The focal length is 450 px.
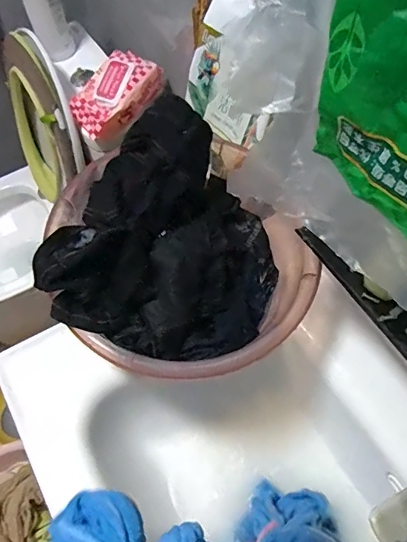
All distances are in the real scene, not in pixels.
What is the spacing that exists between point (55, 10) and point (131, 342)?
0.787 metres

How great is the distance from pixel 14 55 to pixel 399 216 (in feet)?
2.923

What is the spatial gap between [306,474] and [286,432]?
0.065m

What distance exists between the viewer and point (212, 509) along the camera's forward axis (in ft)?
2.154

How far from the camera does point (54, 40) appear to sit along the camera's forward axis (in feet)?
3.170

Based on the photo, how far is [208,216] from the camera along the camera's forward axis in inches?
23.86

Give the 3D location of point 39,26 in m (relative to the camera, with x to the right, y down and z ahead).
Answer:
(-0.345, -0.514, 0.931)

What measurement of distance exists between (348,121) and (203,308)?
302 millimetres

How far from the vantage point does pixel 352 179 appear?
349 millimetres

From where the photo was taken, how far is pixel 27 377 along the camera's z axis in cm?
58.5

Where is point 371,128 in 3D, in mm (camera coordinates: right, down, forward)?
(116, -99, 314)

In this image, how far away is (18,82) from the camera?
0.956 m

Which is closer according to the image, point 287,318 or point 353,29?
point 353,29

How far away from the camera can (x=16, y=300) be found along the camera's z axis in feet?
4.278

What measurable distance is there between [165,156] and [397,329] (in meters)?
0.337

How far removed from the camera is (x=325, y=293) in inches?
25.74

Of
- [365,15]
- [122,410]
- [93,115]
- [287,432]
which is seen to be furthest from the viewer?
[93,115]

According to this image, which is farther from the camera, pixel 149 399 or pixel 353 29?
pixel 149 399

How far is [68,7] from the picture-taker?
114.6 centimetres

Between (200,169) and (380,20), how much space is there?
1.140 feet

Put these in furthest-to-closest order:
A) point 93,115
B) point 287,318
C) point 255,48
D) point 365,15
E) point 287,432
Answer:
point 93,115, point 287,432, point 287,318, point 255,48, point 365,15

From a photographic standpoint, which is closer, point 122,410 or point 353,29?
point 353,29

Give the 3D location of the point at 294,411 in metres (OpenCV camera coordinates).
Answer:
(0.135, 0.209, 0.673)
